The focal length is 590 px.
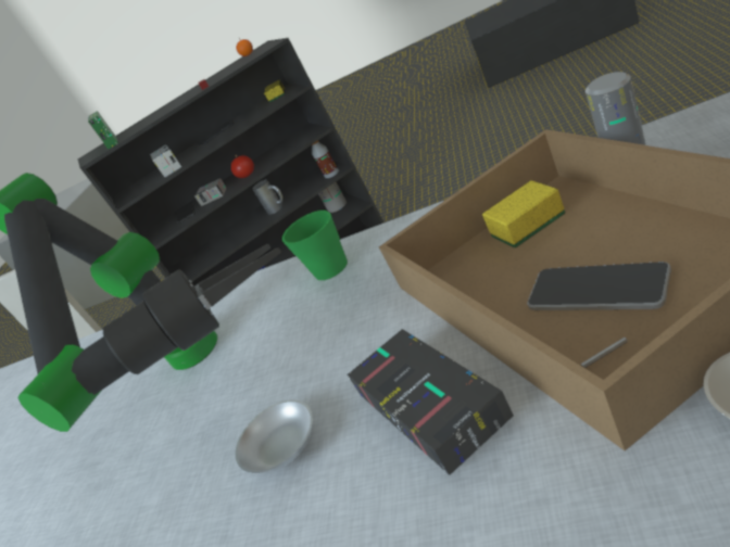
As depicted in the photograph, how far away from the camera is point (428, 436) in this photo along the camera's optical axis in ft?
1.81

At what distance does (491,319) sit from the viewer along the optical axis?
1.918ft

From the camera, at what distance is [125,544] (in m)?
0.67

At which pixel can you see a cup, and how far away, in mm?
(317, 246), 909 mm

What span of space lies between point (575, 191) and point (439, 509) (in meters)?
0.50

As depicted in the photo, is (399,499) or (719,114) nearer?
(399,499)

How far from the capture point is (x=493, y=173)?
0.83 m

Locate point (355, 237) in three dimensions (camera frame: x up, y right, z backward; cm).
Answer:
(6.3, -1.6, -102.7)

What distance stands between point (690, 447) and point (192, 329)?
500mm

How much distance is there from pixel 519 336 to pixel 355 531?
0.777 feet

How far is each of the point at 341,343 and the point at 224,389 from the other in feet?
0.61

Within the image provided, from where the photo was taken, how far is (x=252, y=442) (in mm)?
699

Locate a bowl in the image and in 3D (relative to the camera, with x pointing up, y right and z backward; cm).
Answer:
(274, 437), at (-19.6, -10.8, -69.9)

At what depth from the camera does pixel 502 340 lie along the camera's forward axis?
59.5 centimetres

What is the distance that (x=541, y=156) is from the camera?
859 mm

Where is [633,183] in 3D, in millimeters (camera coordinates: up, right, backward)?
(113, 338, -755)

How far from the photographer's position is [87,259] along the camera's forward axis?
2.777 ft

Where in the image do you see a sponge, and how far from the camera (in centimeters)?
(524, 214), 77.2 centimeters

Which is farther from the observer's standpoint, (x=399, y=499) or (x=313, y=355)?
(x=313, y=355)

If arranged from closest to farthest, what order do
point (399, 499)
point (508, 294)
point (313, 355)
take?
point (399, 499), point (508, 294), point (313, 355)
